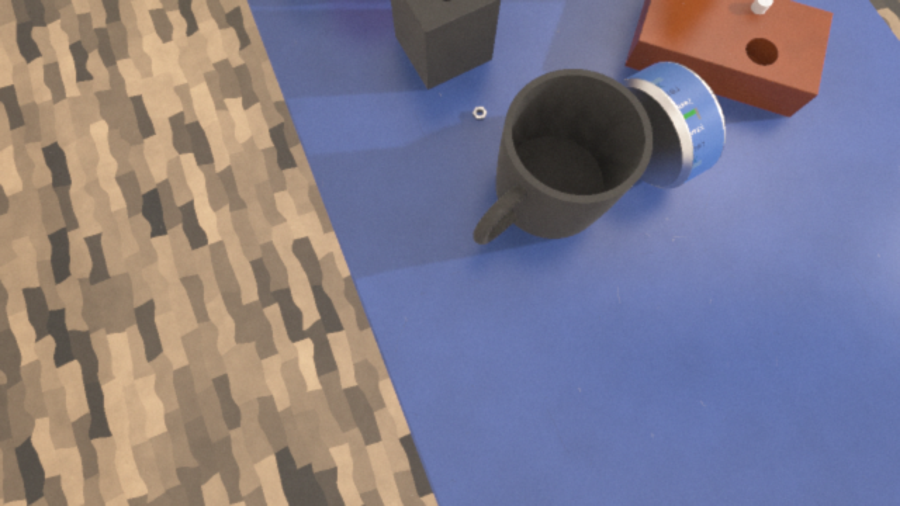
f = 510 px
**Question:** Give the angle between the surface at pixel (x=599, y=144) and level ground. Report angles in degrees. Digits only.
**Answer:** 87

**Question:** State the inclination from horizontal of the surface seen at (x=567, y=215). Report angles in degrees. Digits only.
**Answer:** 89

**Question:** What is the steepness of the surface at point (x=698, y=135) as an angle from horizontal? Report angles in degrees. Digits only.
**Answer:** 36

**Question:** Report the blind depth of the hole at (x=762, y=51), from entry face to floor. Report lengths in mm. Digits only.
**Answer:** 20

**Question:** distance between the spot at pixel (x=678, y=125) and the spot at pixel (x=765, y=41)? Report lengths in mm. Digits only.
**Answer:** 154

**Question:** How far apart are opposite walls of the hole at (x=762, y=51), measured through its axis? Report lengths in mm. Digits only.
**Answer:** 26

